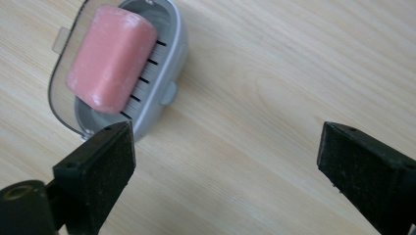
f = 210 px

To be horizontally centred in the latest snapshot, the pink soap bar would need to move right.
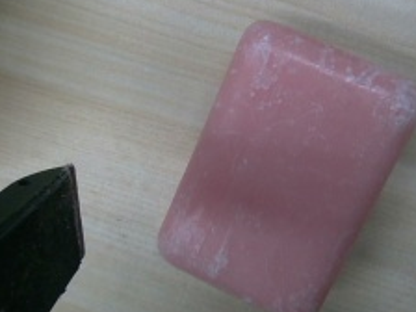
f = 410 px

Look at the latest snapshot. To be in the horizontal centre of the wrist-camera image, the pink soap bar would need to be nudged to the left.
